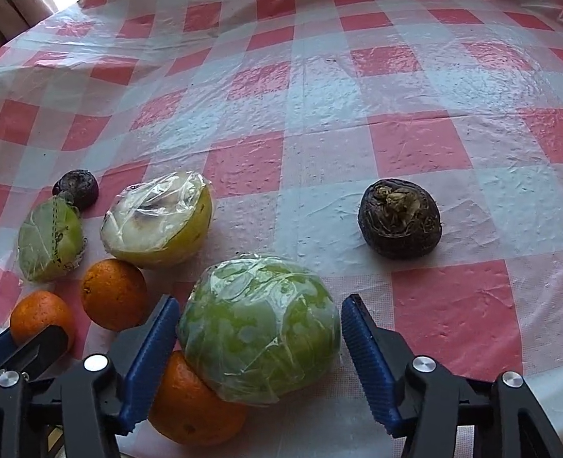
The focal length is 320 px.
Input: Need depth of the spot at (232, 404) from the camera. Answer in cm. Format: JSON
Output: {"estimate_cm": 9.5}
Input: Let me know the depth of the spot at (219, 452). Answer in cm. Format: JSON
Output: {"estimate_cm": 10.7}
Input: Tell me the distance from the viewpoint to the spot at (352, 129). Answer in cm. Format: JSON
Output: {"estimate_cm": 19.3}
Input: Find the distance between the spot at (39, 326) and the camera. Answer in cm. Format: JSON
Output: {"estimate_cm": 13.3}
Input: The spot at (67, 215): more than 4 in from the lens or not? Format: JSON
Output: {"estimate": true}
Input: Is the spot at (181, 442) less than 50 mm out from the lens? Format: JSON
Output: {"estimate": false}
